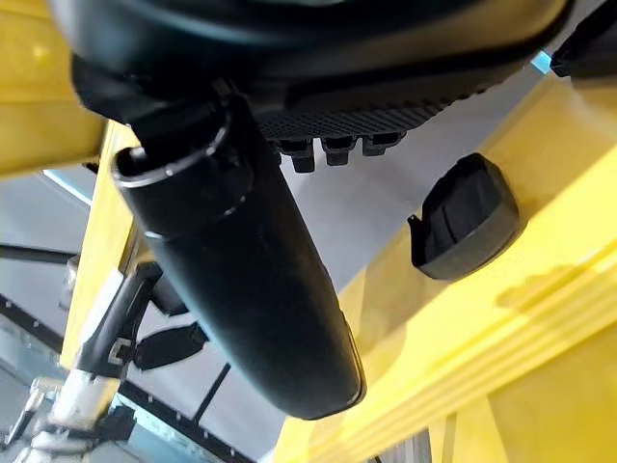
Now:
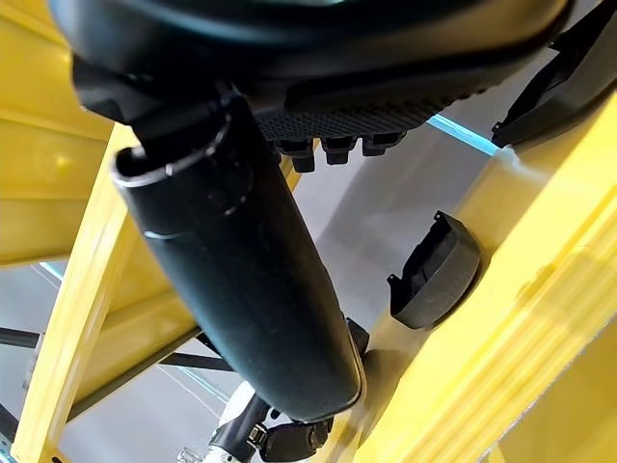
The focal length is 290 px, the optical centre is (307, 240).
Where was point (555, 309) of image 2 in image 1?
[595, 297]
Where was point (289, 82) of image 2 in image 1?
on the gripper
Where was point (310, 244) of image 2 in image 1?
on the gripper
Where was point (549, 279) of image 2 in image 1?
[596, 268]
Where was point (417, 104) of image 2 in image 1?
on the gripper
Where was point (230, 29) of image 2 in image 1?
on the gripper
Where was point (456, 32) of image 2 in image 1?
on the gripper
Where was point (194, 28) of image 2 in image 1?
on the gripper
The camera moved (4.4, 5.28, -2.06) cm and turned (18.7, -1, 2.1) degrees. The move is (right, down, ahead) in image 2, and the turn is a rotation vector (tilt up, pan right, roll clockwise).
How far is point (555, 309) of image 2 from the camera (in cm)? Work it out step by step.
In image 1: (595, 297)
Lens distortion: small
Corrected for the turn = (595, 297) rotated by (-18.7, 1, -2.1) degrees = (647, 395)
Parallax in x = 647 - 555 = 92 px
Pixels from centre = 647 - 307 = 340 px
Depth = (focal length · move right - pixels from centre · move ahead) / parallax = (290 · 4.4 - 340 · (-2.06)) / 92 = (1276 - (-700.4)) / 92 = 1976.4 / 92 = 21.5 cm
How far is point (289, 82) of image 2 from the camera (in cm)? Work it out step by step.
In image 1: it moves with the camera, so can't triangulate
Depth by eye ≈ 5.2 cm
